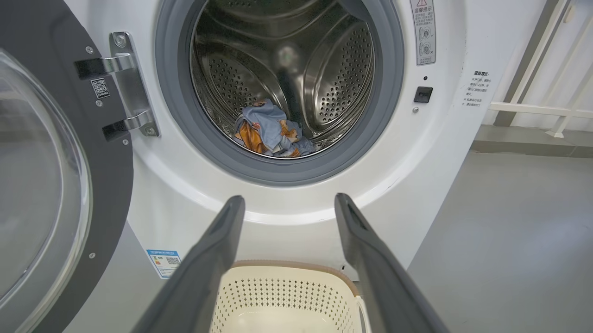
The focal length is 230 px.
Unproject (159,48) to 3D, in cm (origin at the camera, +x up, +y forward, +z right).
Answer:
(13.5, 26.3, -16.0)

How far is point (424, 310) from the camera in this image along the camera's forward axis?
0.171 feet

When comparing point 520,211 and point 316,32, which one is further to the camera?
point 520,211

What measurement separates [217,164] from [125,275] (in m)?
0.439

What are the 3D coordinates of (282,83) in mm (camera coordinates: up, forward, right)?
(214, 620, -32)

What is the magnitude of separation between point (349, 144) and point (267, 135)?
0.547 ft

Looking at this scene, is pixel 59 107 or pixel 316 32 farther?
pixel 316 32

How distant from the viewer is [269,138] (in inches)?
17.20

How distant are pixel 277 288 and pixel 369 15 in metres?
0.491

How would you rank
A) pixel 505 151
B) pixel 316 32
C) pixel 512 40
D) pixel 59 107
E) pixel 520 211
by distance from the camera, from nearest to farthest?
1. pixel 59 107
2. pixel 512 40
3. pixel 316 32
4. pixel 520 211
5. pixel 505 151

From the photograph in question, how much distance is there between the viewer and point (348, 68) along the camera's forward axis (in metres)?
0.560

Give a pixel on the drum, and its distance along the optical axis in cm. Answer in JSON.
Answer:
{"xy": [343, 69], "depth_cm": 56.4}

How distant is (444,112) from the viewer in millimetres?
299

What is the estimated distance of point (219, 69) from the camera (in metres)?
0.599

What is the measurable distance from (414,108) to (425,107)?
0.015 meters

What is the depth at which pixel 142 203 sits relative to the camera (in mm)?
383

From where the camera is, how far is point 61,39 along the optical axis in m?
0.194

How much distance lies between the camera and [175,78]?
28.5cm
